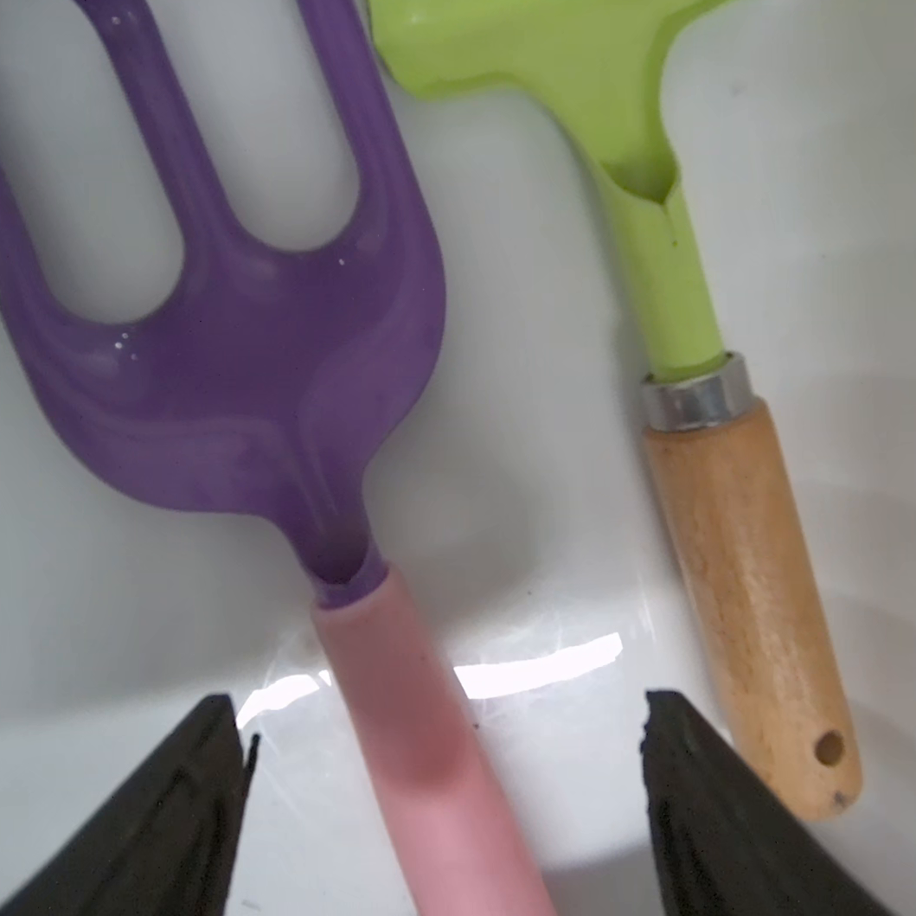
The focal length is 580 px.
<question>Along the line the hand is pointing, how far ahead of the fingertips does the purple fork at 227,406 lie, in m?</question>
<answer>~0.024 m</answer>
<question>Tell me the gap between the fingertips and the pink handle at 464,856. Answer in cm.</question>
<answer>~2.7 cm</answer>
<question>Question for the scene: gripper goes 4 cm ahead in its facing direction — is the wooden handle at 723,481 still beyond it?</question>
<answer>nope</answer>
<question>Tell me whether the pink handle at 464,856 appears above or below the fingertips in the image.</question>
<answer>below</answer>
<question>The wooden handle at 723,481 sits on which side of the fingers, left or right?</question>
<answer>right</answer>
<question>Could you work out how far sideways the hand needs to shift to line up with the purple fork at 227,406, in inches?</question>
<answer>1.4 in left</answer>
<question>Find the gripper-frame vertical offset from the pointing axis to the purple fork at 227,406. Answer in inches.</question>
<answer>1.7 in up</answer>
